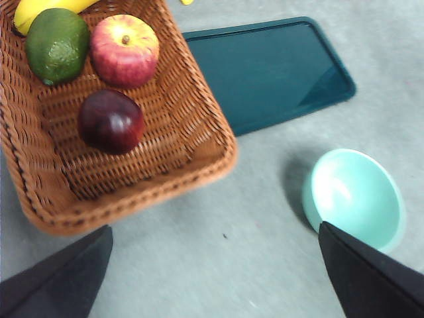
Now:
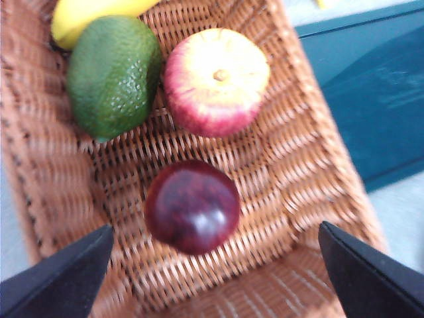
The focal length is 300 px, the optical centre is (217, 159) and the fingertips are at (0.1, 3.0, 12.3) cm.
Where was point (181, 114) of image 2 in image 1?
[100, 61]
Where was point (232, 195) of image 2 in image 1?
[136, 109]
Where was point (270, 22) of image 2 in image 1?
[161, 18]
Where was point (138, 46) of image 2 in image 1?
[73, 22]
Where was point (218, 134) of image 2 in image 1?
[127, 76]
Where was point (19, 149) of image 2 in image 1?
out of view
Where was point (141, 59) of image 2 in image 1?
[74, 31]
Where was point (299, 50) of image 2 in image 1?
[178, 33]
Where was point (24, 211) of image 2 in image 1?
out of view
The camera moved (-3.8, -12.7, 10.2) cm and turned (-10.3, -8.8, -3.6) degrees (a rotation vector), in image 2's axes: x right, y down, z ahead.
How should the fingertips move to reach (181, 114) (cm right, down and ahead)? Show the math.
Match in image 1: (100, 61)
Lens distortion: small
With the camera's turn undone = (100, 61) rotated by (10.3, 8.8, 3.6) degrees = (152, -3)
Parallax in y = -3 − 114 = -117 px
Pixels from centre = -3 − 159 = -162 px
Depth = (focal length × move down − pixels from centre × move ahead) ÷ parallax = (300 × (-12.7) − (-162) × 10.2) ÷ (-117) = (-3810 − (-1652.4)) ÷ (-117) = -2157.6 ÷ (-117) = 18.4 cm
Right of the camera = (x − centre x) × depth ÷ focal length = (181 − 217) × 18.4 ÷ 300 = -2.2 cm
Down from the camera = (y − centre y) × depth ÷ focal length = (114 − 159) × 18.4 ÷ 300 = -2.8 cm
Offset = (right, down, depth) − fingertips = (-2.2, -2.8, 18.4) − (0.1, 3.0, 12.3) = (-2.3, -5.8, 6.1) cm
Would the fingertips close on that exact spot? no
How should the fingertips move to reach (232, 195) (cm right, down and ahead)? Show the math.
Match in image 1: (136, 109)
Lens distortion: small
With the camera's turn undone = (136, 109) rotated by (10.3, 8.8, 3.6) degrees = (186, 50)
Parallax in y = 50 − 195 = -145 px
Pixels from centre = 50 − 159 = -109 px
Depth = (focal length × move down − pixels from centre × move ahead) ÷ parallax = (300 × (-12.7) − (-109) × 10.2) ÷ (-145) = (-3810 − (-1111.8)) ÷ (-145) = -2698.2 ÷ (-145) = 18.6 cm
Right of the camera = (x − centre x) × depth ÷ focal length = (232 − 217) × 18.6 ÷ 300 = 0.9 cm
Down from the camera = (y − centre y) × depth ÷ focal length = (195 − 159) × 18.6 ÷ 300 = 2.2 cm
Offset = (right, down, depth) − fingertips = (0.9, 2.2, 18.6) − (0.1, 3.0, 12.3) = (0.8, -0.8, 6.3) cm
Would the fingertips close on that exact spot? no
